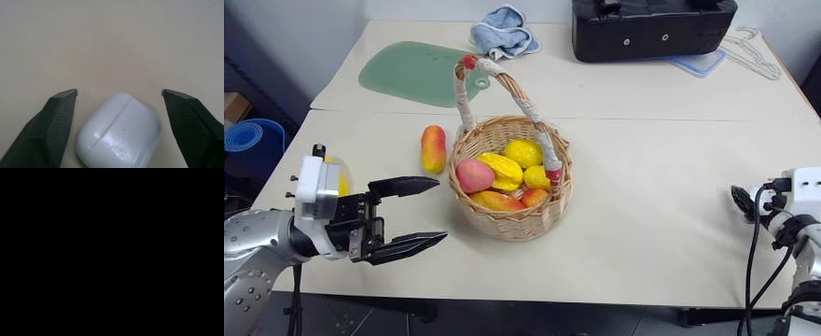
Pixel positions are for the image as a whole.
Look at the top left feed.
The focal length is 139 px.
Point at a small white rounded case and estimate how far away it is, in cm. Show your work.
Pixel: (119, 135)
Endpoints: (88, 119), (151, 155)
Span in the image = √((151 − 88)² + (155 − 119)²) = 73 px
True span ≈ 4.3 cm
Depth = focal length × true span / span in the image = 139 × 4.3 / 73 = 8.2 cm
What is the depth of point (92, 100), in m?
0.10
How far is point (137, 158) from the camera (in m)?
0.07
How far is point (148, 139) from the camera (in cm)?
8.3
